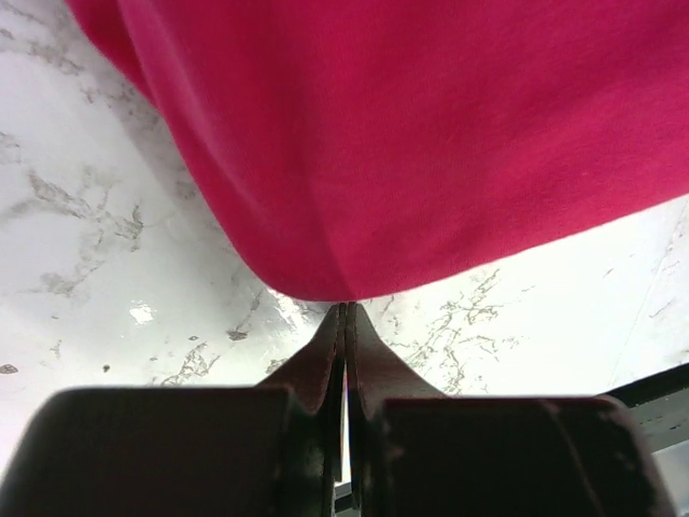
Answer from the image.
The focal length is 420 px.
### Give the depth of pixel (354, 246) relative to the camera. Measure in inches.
5.0 in, roughly.

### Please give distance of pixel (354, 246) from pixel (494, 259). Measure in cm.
5.2 cm or so.

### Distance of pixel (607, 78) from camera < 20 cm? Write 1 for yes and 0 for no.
1

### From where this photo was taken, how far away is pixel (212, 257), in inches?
Depth: 4.8 in.

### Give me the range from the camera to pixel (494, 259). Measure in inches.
Somewhere near 5.7 in.

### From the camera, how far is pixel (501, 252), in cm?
About 14.2 cm.

